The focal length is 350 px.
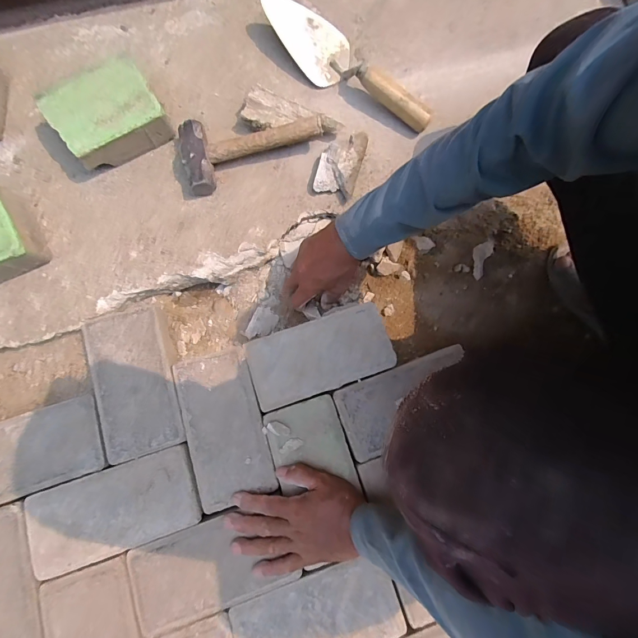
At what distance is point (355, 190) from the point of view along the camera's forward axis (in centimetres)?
56.6

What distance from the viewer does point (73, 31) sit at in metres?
0.535

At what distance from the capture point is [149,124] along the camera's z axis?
0.491 meters

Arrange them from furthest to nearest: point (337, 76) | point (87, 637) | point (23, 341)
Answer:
1. point (337, 76)
2. point (23, 341)
3. point (87, 637)

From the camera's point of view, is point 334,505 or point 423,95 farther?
point 423,95

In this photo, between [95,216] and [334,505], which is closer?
[334,505]

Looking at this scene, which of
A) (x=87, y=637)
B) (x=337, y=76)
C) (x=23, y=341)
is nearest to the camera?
(x=87, y=637)

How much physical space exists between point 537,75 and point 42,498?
0.724m

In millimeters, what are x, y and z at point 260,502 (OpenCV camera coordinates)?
(-75, 235, 449)

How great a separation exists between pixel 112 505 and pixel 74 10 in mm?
732

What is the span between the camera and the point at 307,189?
1.823 feet

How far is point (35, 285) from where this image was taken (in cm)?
51.6

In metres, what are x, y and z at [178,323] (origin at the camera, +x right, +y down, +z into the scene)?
(-0.226, 0.008, 0.560)

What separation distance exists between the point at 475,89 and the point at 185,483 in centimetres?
77.0

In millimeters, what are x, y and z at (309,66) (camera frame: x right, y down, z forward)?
(-16, -401, 555)

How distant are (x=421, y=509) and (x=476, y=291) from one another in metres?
0.520

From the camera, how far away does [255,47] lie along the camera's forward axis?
22.21 inches

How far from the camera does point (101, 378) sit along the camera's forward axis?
0.500 meters

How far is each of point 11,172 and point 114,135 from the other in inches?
7.50

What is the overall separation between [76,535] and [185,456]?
16.1cm

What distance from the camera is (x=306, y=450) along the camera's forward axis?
0.487 m

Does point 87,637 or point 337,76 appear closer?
point 87,637

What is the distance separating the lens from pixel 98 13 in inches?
21.20
